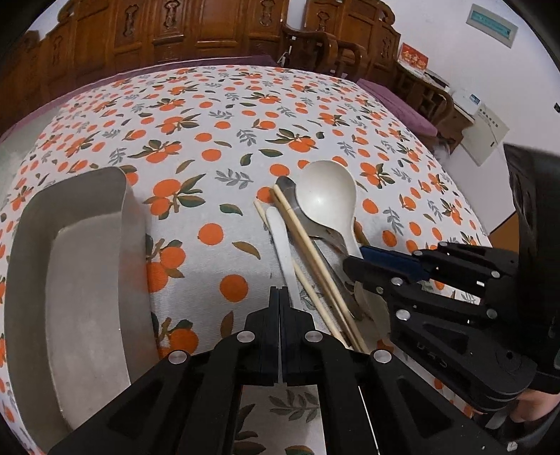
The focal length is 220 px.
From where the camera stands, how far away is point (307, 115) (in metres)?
0.323

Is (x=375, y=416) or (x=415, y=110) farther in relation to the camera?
(x=415, y=110)

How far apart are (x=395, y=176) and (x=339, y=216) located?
0.173m

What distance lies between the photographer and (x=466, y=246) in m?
0.121

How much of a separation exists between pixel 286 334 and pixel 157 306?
0.102 meters

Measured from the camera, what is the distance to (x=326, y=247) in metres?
0.189

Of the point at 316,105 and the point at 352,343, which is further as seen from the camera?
the point at 316,105

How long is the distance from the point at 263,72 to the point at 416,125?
0.782 metres

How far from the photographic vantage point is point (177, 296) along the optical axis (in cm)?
13.9

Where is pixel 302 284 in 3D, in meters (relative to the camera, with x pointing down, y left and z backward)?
(0.043, -0.017, -0.164)

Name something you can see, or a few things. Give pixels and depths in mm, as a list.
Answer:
- large white spoon (329, 200): 186 mm
- small white spoon (279, 232): 179 mm
- grey metal tray (133, 228): 127 mm

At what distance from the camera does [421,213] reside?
0.824ft

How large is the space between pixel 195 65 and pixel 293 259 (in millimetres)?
988

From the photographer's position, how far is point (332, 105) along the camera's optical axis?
380 millimetres

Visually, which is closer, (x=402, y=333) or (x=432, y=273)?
(x=402, y=333)

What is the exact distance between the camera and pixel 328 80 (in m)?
0.500

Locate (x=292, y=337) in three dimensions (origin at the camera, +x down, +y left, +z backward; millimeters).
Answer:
(46, -5, -83)

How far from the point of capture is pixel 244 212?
0.626 feet
